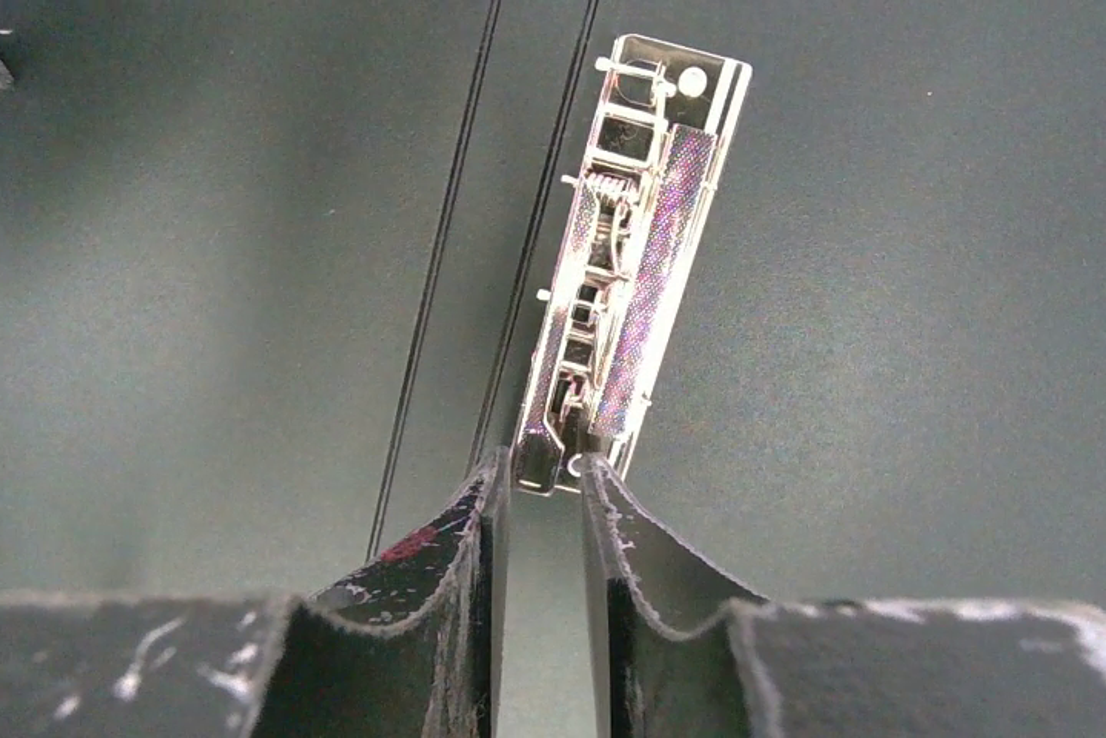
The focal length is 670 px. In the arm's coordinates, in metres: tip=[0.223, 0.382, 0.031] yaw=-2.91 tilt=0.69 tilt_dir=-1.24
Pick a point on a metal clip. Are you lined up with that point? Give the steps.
Metal clip: at (629, 260)
Spot straight below the gripper: (551, 453)
Error right in the picture ≈ 0.017 m
Error up in the picture ≈ 0.045 m
Picture right, in the arm's axes = (cos(yaw), sin(yaw)) = (cos(-2.91), sin(-2.91)) = (-0.973, -0.230)
Picture up, in the arm's axes = (-sin(yaw), cos(yaw)) = (0.230, -0.973)
Move = error right · picture right + error up · picture up = 0.017 · (-0.973, -0.230) + 0.045 · (0.230, -0.973) = (-0.006, -0.048) m
Target = tip + move = (0.223, 0.382) + (-0.006, -0.048) = (0.217, 0.334) m
Distance to move = √((-0.006)² + (-0.048)²) = 0.048 m
Lined up (within 0.02 m)? 0.048 ≥ 0.02, so no
